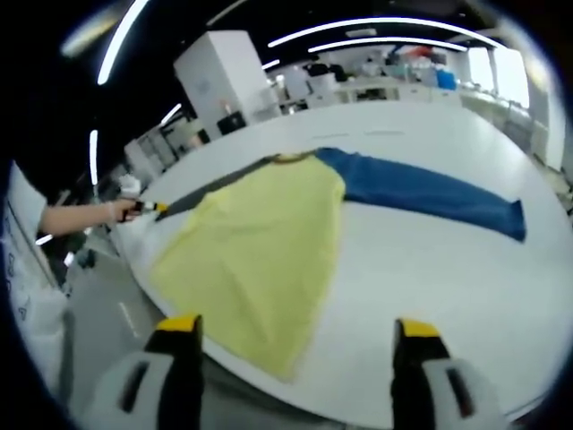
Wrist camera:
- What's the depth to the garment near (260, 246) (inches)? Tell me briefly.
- Relative to the camera, the garment near (260, 246) sits at a depth of 10.1 inches.
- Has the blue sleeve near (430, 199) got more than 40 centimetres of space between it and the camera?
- Nope.
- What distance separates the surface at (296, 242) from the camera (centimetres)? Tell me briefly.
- Seen from the camera, the surface at (296, 242) lies at a depth of 23.8 centimetres.
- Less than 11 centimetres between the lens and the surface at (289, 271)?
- Nope.
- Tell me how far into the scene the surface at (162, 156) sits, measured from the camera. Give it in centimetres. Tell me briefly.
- The surface at (162, 156) sits 444.1 centimetres from the camera.
